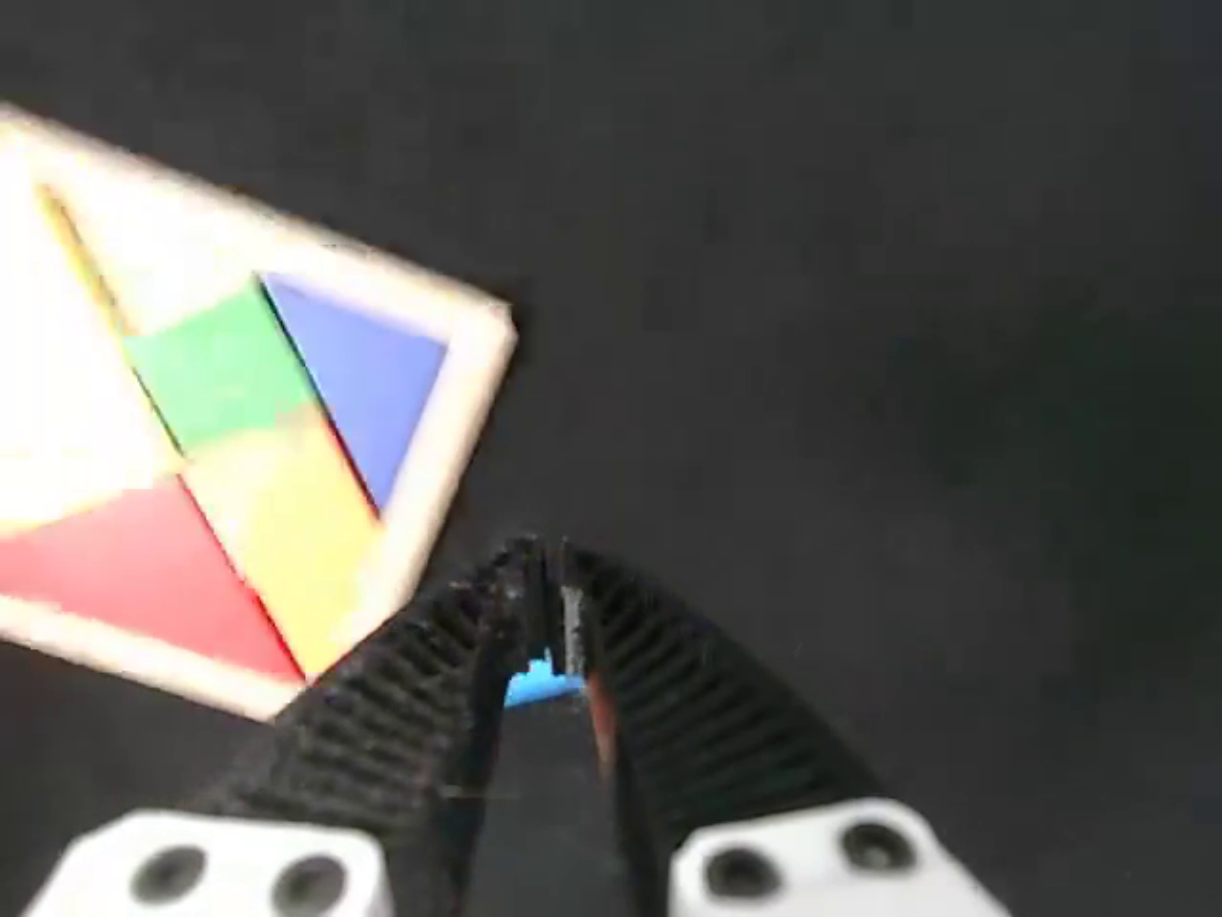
Input: The spot occupied by the green square seen at [222, 373] is where the blue triangle seen at [375, 371] needs to end up; what move in the camera's left/right, up/down and forward/back directions gets it there? Roughly is fine.
Output: Left by 35 millimeters, down by 1 millimeter, back by 0 millimeters
Input: Given a maximum jaw aperture of 20 millimeters, is the green square too wide to be grasped between the jaws? (yes/no)
Output: Yes
